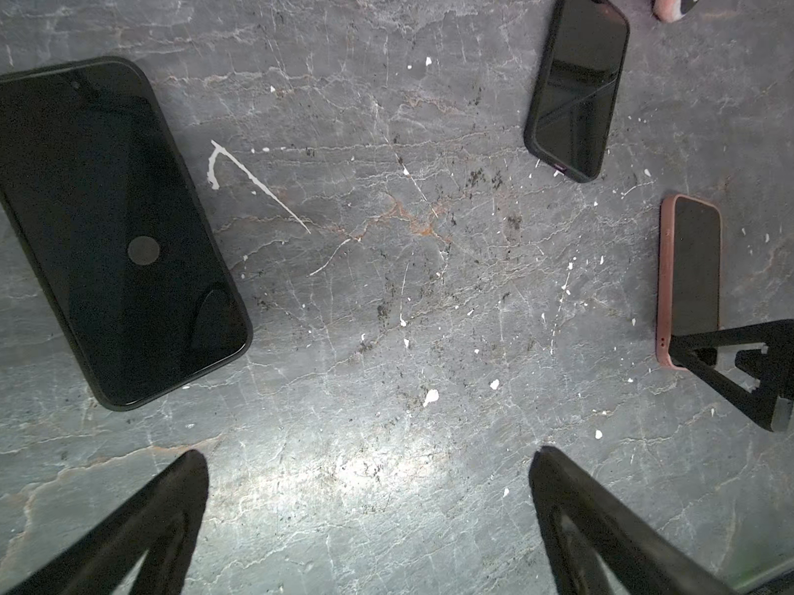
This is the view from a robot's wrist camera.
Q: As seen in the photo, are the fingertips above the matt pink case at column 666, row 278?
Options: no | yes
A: no
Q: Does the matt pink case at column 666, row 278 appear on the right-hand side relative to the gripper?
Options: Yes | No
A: Yes
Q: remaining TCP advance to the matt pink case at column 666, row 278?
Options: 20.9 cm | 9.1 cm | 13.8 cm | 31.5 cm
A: 20.9 cm
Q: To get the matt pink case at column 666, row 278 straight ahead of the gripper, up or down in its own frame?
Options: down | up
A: down
